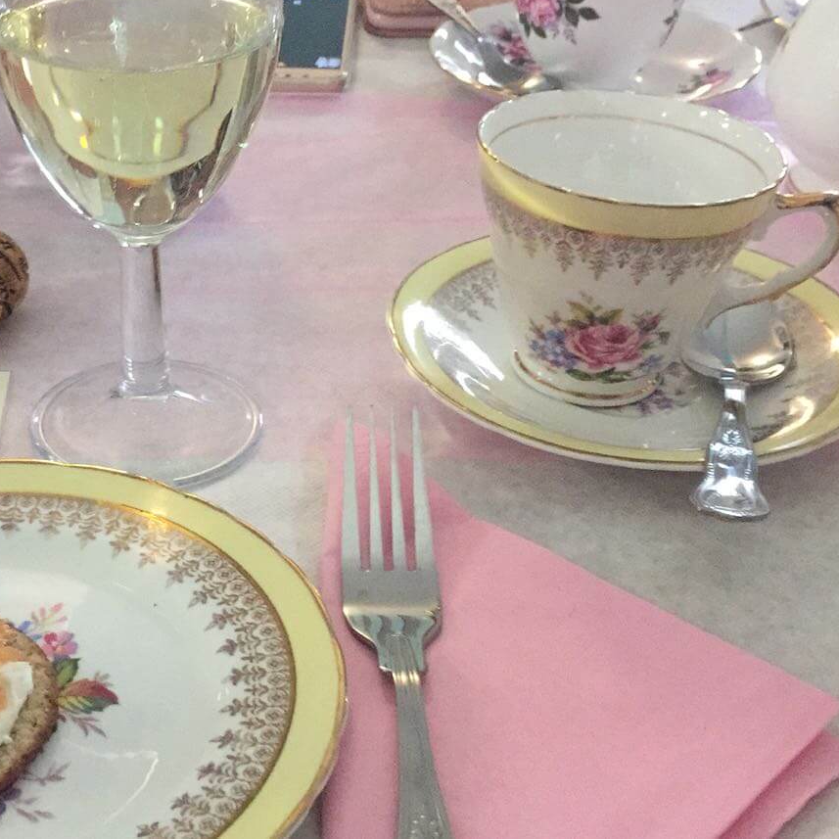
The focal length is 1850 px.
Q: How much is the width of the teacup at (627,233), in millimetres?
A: About 91mm
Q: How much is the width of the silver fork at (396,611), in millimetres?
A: About 24mm
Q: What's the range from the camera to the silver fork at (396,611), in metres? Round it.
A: About 0.46m
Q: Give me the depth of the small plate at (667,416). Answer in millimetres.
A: About 529mm
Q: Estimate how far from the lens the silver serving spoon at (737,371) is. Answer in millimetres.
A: About 534mm
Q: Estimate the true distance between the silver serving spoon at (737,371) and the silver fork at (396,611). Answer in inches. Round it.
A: About 6in
